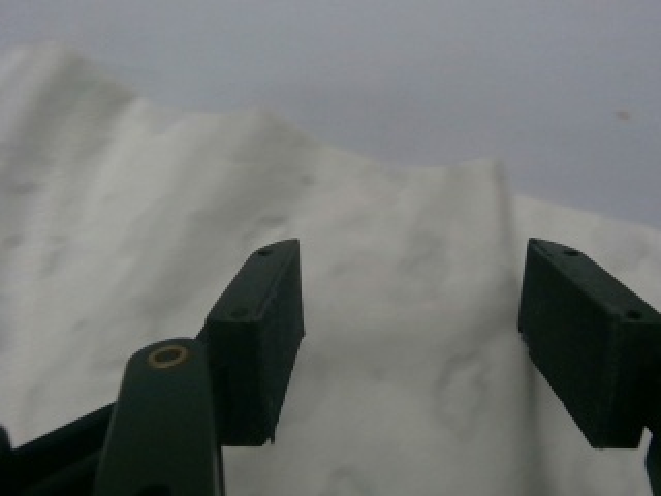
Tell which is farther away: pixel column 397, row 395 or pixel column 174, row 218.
pixel column 174, row 218
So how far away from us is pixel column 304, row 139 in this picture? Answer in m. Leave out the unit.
0.144
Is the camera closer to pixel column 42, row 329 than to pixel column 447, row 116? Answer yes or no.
yes
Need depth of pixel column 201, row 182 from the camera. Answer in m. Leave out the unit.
0.138
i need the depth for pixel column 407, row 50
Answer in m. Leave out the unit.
0.157
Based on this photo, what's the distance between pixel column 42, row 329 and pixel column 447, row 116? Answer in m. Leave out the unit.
0.131
